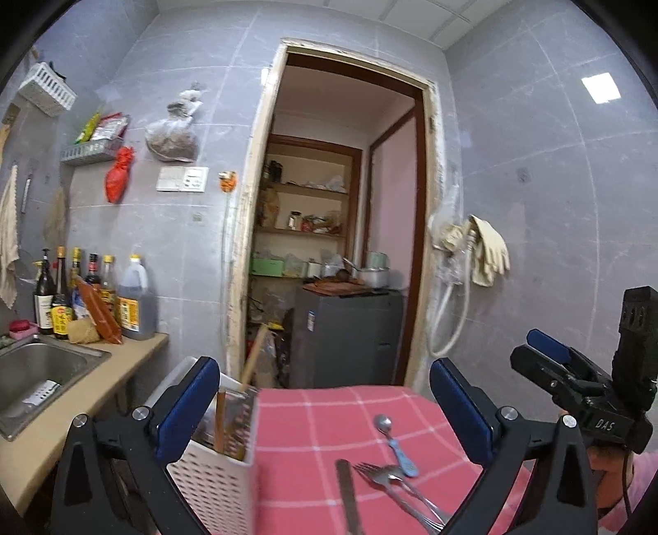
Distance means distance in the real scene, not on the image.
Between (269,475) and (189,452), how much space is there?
0.19 metres

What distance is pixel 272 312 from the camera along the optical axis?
208.8 centimetres

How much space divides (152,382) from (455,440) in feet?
3.00

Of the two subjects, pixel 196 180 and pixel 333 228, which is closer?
pixel 196 180

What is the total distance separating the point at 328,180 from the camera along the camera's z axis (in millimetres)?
2154

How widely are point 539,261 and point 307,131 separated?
6.701 ft

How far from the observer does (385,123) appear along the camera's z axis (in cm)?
165.2

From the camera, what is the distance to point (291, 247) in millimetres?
2163

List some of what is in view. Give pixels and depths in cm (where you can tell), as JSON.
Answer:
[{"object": "fork", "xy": [380, 477], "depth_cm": 25.5}, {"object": "flat metal utensil", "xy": [348, 498], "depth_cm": 23.2}, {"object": "white perforated utensil caddy", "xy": [214, 473], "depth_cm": 13.7}, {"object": "blue handle", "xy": [406, 464], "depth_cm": 28.5}, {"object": "pink checked cloth", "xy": [329, 416], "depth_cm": 40.8}, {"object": "steel sink", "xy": [37, 366]}]

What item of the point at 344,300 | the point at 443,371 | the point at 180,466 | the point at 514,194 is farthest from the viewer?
the point at 344,300

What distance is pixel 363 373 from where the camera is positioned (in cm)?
132.5

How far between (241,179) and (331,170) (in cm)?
163.2

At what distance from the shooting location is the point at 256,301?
2.13 meters

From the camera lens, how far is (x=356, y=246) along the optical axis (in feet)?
6.88

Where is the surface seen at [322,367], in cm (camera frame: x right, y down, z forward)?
(-1.5, 41.1, 125.4)

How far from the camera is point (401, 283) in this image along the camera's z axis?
1433 millimetres

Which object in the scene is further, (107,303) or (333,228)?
(333,228)

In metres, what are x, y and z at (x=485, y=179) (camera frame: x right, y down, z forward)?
(0.624, -0.419, 0.777)
